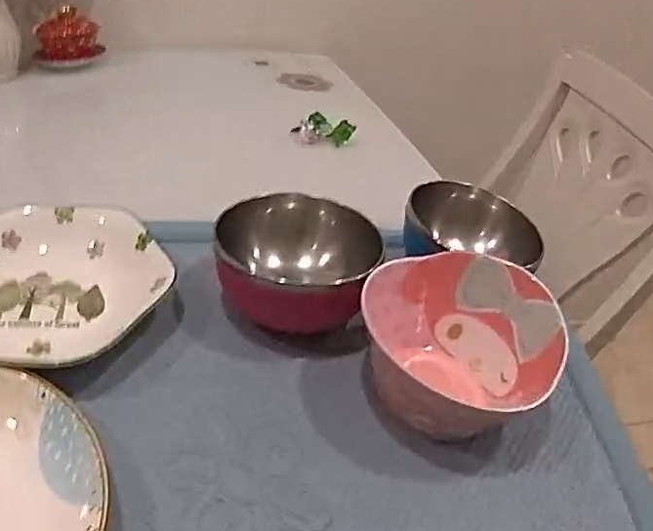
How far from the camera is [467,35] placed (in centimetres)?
111.3

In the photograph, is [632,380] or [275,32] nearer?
[275,32]

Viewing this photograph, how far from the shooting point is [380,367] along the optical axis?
354 millimetres

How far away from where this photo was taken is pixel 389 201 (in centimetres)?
63.4

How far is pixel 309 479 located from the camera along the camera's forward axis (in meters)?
0.326

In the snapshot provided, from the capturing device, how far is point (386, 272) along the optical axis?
0.398m

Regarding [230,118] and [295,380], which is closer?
[295,380]

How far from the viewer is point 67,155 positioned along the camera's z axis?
0.614 meters

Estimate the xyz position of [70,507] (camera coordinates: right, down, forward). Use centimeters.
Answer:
(-12.9, 12.2, 26.8)

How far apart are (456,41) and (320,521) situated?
3.384ft

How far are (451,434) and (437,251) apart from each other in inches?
5.67

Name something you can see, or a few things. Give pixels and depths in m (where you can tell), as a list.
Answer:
- blue steel bowl [472,224]: 0.517 m
- pink cartoon bowl [463,342]: 0.427 m
- red steel bowl [297,273]

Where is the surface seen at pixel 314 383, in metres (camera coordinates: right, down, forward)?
(-0.007, 0.076, 0.389)

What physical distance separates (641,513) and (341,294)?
0.257 metres

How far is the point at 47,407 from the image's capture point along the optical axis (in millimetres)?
304

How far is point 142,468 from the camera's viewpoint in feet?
1.011

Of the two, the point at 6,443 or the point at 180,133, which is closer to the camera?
the point at 6,443

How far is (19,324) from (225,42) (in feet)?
2.514
